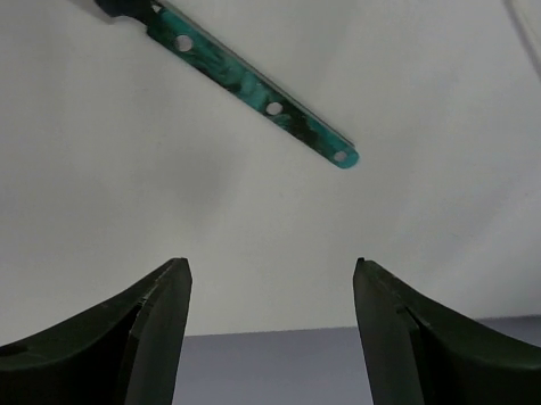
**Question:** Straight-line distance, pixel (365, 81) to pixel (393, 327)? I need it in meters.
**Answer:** around 0.124 meters

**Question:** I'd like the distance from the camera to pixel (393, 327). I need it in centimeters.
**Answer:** around 9.7 centimeters

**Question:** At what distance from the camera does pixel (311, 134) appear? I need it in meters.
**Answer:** around 0.200 meters

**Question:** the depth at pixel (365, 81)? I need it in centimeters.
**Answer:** around 19.2 centimeters

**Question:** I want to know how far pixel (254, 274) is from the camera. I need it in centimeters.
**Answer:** around 29.7 centimeters

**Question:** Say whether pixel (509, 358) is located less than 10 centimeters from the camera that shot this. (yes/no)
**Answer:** yes

